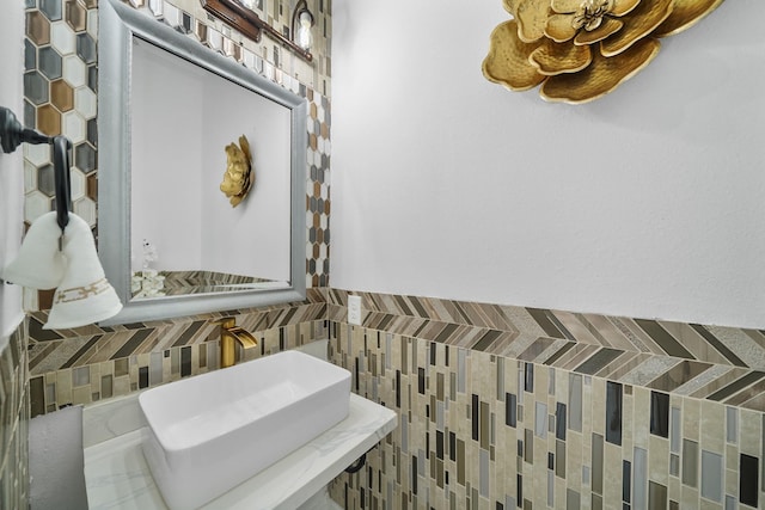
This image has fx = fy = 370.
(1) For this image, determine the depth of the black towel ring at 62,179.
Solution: 26.0 inches
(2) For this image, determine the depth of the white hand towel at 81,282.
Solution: 27.2 inches
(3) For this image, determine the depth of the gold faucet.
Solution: 47.7 inches
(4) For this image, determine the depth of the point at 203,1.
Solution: 46.1 inches
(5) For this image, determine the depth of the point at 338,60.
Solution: 62.8 inches
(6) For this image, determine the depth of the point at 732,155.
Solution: 33.7 inches
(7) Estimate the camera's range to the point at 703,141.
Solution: 34.7 inches
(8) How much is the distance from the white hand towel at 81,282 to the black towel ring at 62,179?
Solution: 7.4 inches
